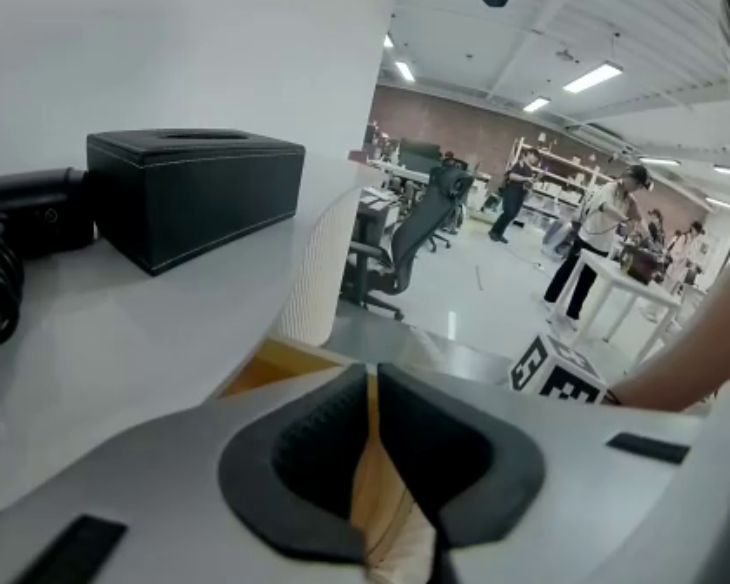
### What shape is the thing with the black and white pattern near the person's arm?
Roughly a cube

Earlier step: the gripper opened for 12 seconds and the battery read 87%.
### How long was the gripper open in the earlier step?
12 seconds

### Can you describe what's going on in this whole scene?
A gripper with dark jaws is in the foreground, next to a pale surface holding a dark box with stitched edges. Behind it is a large, bright room with office chairs, tables and shelves. Several people are standing around in the background.

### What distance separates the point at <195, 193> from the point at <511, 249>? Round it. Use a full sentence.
Measured point to point, the point at <195, 193> and the point at <511, 249> are 4.8 m apart.

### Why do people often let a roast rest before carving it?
Resting helps the meat keep more of its juices when it is cut.

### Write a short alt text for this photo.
A gripper's view of a dark stitched box on a pale surface, with people in a bright workspace behind.

